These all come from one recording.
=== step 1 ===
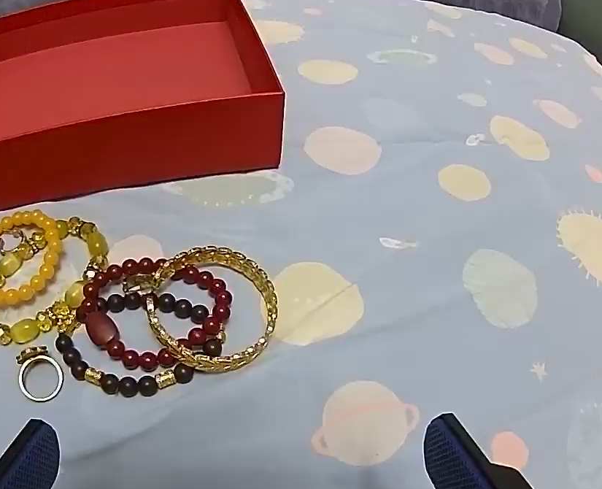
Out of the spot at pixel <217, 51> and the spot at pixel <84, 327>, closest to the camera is the spot at pixel <84, 327>.
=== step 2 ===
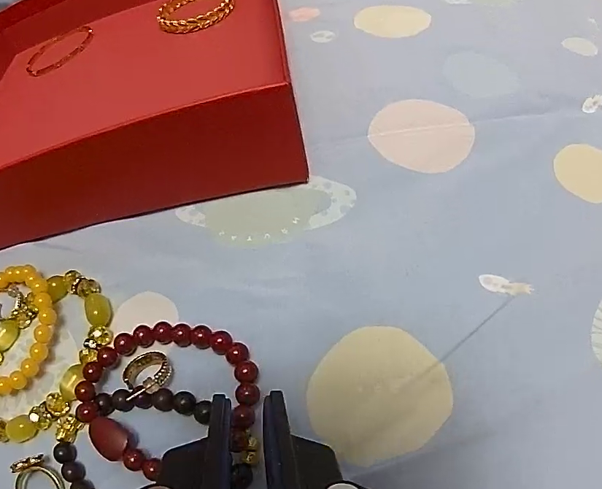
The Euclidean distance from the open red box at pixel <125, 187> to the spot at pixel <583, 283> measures 183 mm.
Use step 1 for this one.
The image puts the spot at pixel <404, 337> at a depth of 197 mm.
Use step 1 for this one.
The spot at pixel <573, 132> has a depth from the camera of 346 mm.
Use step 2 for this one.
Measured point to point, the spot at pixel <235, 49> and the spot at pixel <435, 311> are 192 mm apart.
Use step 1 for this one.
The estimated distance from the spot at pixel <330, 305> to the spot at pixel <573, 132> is 304 mm.
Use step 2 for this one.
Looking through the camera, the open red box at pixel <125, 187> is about 173 mm away.
